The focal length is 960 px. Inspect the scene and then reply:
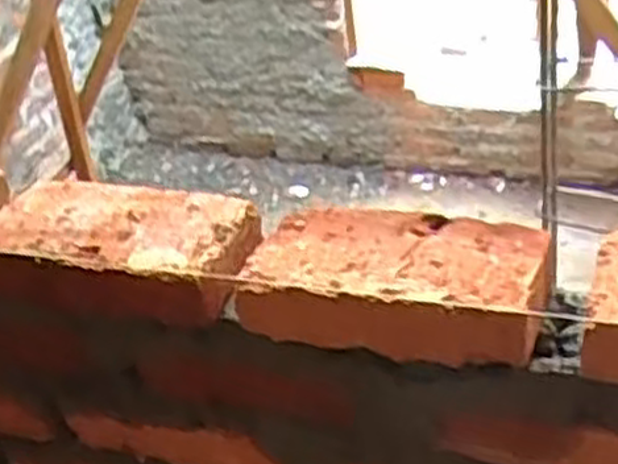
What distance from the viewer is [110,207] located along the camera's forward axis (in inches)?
28.64

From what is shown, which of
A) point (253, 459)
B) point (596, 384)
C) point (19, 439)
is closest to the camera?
point (596, 384)

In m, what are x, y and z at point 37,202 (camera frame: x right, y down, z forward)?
(-0.205, -0.022, 0.750)

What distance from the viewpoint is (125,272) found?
658mm

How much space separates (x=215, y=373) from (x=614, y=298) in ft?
0.944

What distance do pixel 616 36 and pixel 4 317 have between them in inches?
54.26

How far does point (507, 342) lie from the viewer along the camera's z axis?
0.579m

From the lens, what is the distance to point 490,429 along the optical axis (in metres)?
0.629

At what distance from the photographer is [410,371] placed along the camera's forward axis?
0.619m

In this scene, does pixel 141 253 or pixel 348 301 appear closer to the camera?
pixel 348 301

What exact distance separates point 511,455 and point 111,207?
1.115ft

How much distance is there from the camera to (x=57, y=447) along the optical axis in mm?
825

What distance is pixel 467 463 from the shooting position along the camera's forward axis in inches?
25.86

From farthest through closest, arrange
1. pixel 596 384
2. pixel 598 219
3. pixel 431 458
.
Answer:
pixel 598 219
pixel 431 458
pixel 596 384

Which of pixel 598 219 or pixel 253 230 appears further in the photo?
pixel 598 219

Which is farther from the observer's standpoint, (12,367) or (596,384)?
(12,367)

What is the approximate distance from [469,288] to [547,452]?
0.131 metres

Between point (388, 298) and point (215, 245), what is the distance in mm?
142

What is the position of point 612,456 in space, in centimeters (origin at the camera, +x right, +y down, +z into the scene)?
(19.5, 14.5, 60.6)

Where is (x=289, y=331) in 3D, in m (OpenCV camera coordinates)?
(-0.013, 0.066, 0.638)

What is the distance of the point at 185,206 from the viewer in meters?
0.713

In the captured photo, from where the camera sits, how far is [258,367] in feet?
2.206

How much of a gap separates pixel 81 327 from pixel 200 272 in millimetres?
130
